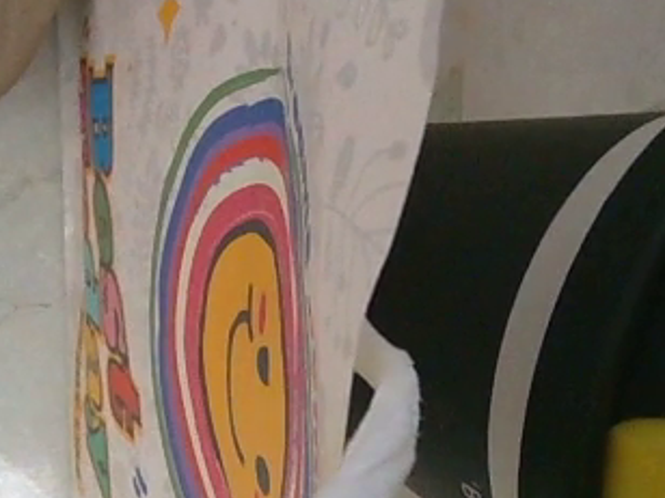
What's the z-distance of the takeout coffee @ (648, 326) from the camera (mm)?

95 mm

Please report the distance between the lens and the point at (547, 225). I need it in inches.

4.1 in

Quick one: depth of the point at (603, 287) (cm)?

9.3 cm

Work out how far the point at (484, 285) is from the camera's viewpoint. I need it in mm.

109 mm

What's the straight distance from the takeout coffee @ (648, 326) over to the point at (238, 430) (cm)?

6.6 cm

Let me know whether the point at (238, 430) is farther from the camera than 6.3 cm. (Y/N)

Y

